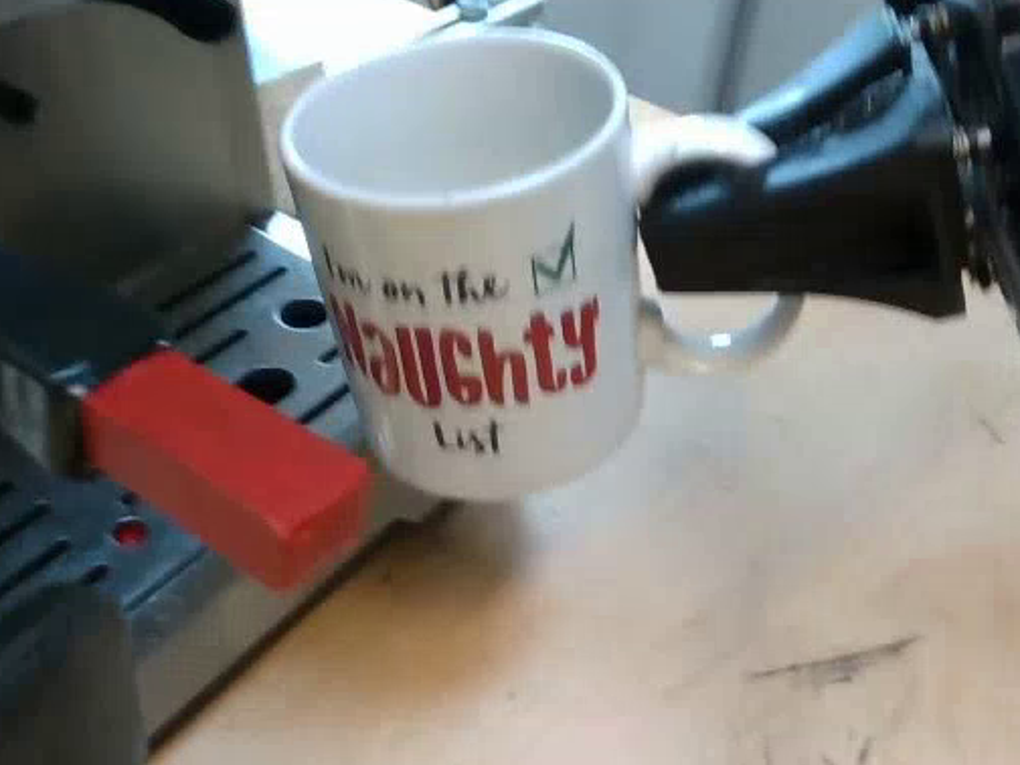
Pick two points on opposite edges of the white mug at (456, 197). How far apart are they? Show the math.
Real size ~ 11.9 cm
Opposite edges: (364, 62), (624, 443)
Size in pixels = sqrt((624 - 364)**2 + (443 - 62)**2) = 461 px
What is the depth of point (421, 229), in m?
0.261
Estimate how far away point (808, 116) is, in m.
0.294
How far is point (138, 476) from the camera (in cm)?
20.3
